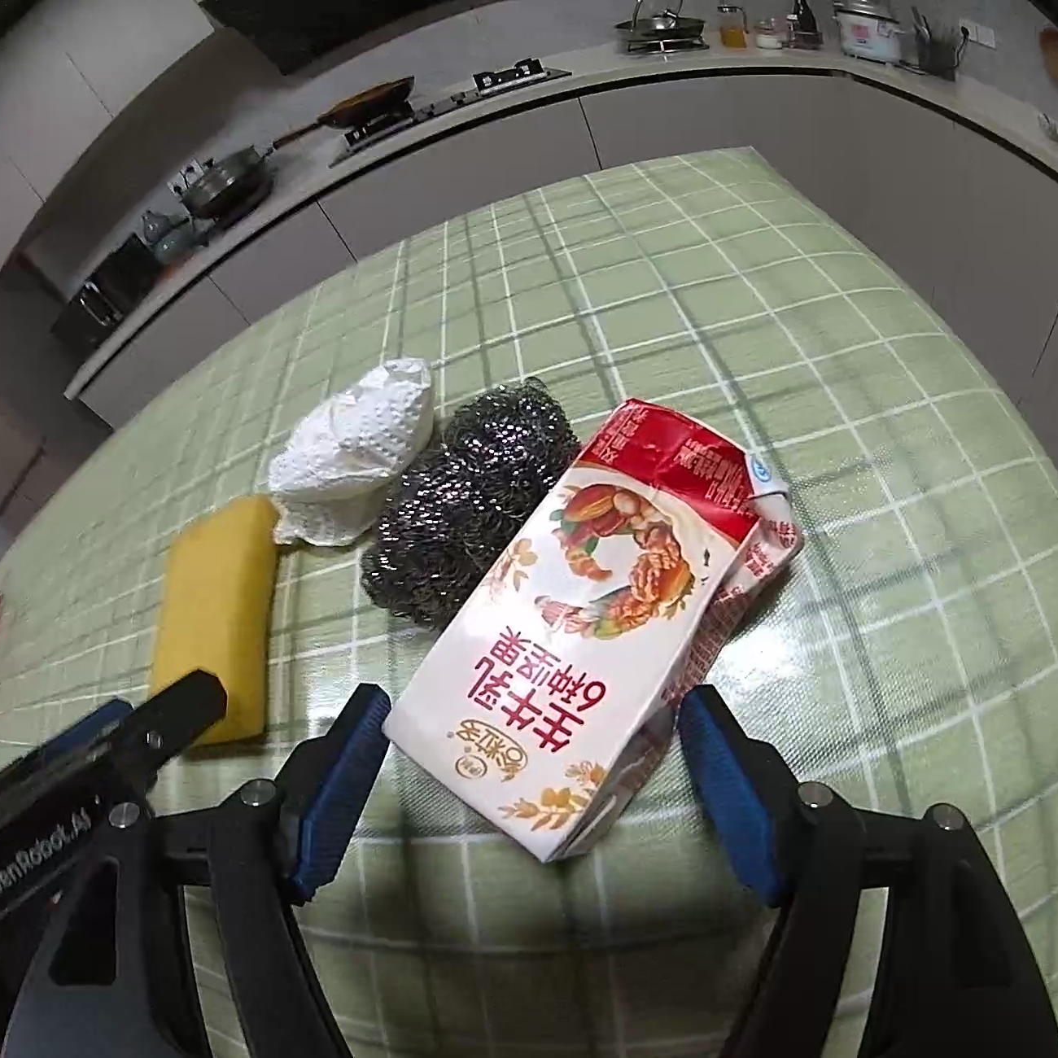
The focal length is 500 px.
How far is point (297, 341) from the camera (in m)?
0.287
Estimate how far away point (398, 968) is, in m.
0.106
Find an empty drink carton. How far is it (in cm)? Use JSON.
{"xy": [594, 619], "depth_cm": 10.4}
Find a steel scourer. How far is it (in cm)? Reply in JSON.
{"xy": [464, 505], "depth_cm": 12.1}
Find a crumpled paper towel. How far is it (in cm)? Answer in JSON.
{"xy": [358, 444], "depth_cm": 15.4}
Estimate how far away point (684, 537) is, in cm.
10.8
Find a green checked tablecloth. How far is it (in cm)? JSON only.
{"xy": [895, 408], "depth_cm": 13.3}
